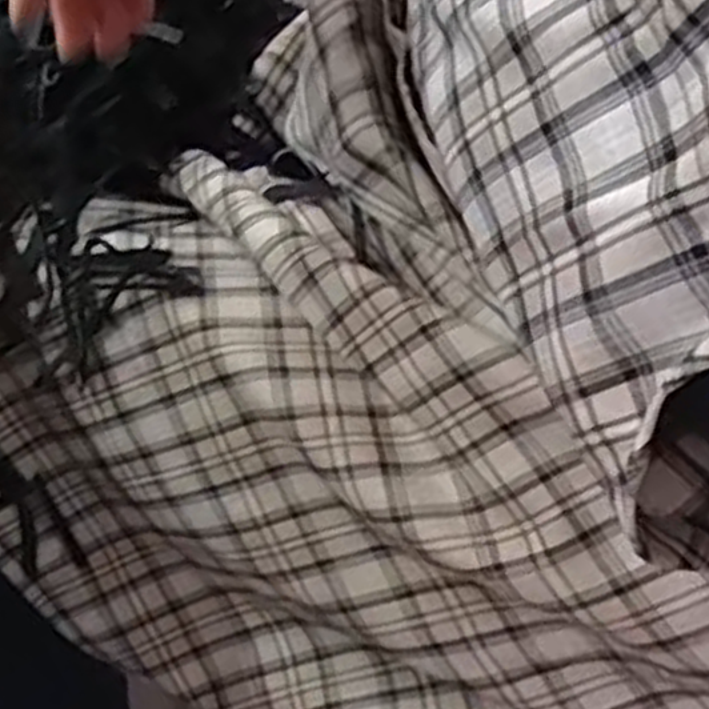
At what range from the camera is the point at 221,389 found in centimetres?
40.3

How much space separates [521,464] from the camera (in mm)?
348

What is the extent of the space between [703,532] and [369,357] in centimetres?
14.2

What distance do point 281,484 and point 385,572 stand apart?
51mm

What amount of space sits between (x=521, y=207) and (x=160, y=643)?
325mm

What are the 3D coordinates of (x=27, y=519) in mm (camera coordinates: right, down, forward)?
(-158, 80, 489)

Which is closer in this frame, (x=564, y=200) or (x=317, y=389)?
(x=564, y=200)

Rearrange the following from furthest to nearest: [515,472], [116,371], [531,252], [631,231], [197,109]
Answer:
[197,109] > [116,371] > [515,472] > [531,252] > [631,231]

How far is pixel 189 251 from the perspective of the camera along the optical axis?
0.432 m

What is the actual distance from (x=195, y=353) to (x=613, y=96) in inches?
8.79

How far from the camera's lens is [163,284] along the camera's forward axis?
1.355ft

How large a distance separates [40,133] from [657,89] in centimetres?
32.6

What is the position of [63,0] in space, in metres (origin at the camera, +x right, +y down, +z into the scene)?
(-0.098, -0.120, 0.338)

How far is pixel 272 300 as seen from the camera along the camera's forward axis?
0.410 m

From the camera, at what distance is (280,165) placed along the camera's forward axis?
46.7 centimetres

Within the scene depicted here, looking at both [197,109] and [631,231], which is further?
[197,109]

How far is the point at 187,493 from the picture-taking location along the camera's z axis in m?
0.428

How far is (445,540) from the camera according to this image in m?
0.360

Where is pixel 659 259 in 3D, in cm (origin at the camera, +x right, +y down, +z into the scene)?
(5.9, -1.9, 21.6)

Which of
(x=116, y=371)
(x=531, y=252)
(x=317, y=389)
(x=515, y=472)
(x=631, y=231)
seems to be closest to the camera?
(x=631, y=231)

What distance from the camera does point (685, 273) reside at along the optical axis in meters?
0.213

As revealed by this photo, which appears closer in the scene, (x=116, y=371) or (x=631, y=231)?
(x=631, y=231)

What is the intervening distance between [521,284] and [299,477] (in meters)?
0.170
